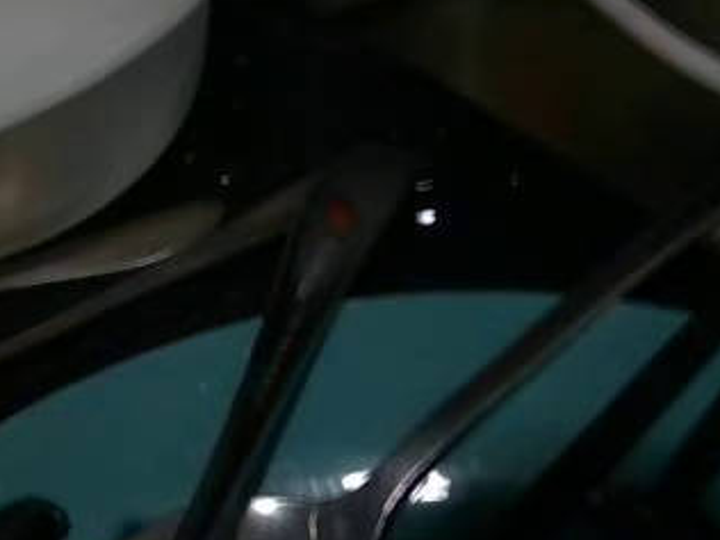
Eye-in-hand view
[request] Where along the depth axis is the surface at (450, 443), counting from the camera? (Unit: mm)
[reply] 143
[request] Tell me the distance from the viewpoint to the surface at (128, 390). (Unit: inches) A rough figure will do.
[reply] 6
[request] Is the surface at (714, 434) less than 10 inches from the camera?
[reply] Yes
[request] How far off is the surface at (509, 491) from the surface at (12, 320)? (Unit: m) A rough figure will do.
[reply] 0.12
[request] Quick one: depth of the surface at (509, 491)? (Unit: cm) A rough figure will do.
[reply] 14
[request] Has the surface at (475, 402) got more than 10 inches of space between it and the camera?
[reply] No
